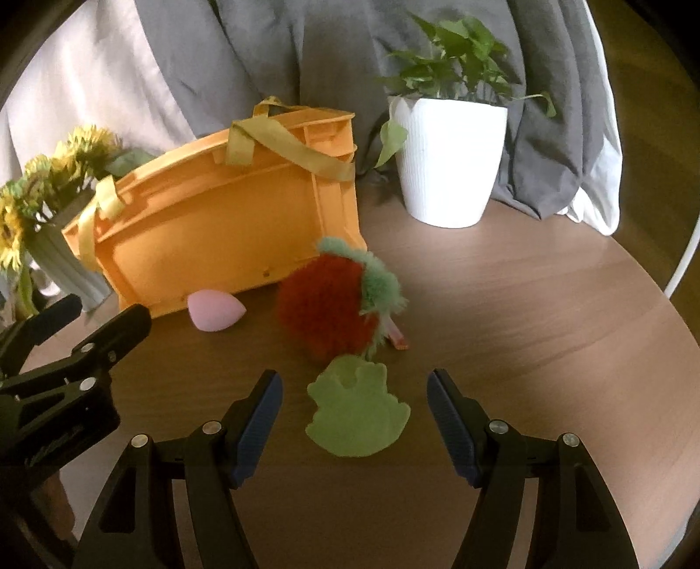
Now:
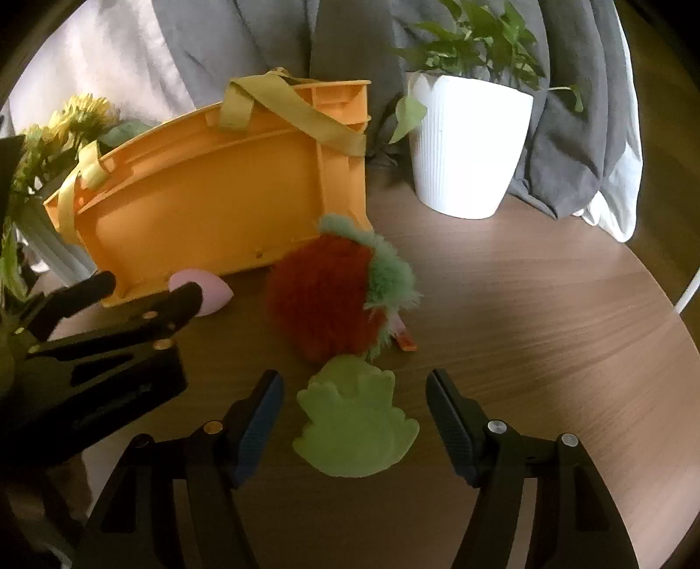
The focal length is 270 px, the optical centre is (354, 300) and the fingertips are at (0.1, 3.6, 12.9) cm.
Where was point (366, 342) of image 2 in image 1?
[364, 343]
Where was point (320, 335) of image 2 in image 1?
[324, 338]
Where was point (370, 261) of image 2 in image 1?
[362, 274]
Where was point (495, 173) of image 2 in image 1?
[476, 183]
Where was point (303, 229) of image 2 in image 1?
[305, 249]
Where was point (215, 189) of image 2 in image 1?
[224, 218]
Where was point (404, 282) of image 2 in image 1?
[391, 290]
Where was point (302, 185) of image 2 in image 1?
[301, 210]
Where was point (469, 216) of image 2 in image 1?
[455, 226]
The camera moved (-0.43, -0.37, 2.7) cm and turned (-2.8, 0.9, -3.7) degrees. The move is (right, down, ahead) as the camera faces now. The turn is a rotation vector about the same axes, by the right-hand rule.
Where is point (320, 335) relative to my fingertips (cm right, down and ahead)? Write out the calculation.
In image 1: (324, 338)
Lens distortion: small
Without the rotation = (324, 338) rotated by (2.8, -0.9, 3.7) degrees = (318, 323)
Disparity in y = 323 - 335 = -12 px
Pixels from centre = 323 - 300 = 23 px
Depth = (focal length * move down - pixels from centre * move ahead) / disparity = (270 * (-0.37) - 23 * 2.7) / (-12) = (-99.9 - 62.1) / (-12) = -162 / (-12) = 13.5 cm
Right of the camera = (x - centre x) * depth / focal length = (320 - 354) * 13.5 / 270 = -1.7 cm
Down from the camera = (y - centre y) * depth / focal length = (335 - 300) * 13.5 / 270 = 1.8 cm
Offset = (right, down, depth) - fingertips = (-1.7, 1.8, 13.5) - (0.1, 3.6, 12.9) = (-1.8, -1.8, 0.6) cm
If I closed now, would that point be between the fingertips? maybe
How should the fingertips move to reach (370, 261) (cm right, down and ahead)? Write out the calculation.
In image 1: (362, 274)
Lens distortion: small
Without the rotation = (362, 274) rotated by (2.8, -0.9, 3.7) degrees = (360, 261)
Disparity in x = 360 - 370 = -10 px
Pixels from centre = 360 - 354 = 6 px
Depth = (focal length * move right - pixels from centre * move ahead) / disparity = (270 * (-0.43) - 6 * 2.7) / (-10) = (-116.1 - 16.2) / (-10) = -132.3 / (-10) = 13.2 cm
Right of the camera = (x - centre x) * depth / focal length = (370 - 354) * 13.2 / 270 = 0.8 cm
Down from the camera = (y - centre y) * depth / focal length = (261 - 300) * 13.2 / 270 = -1.9 cm
Offset = (right, down, depth) - fingertips = (0.8, -1.9, 13.2) - (0.1, 3.6, 12.9) = (0.7, -5.5, 0.3) cm
If I closed now, would that point be between the fingertips? no
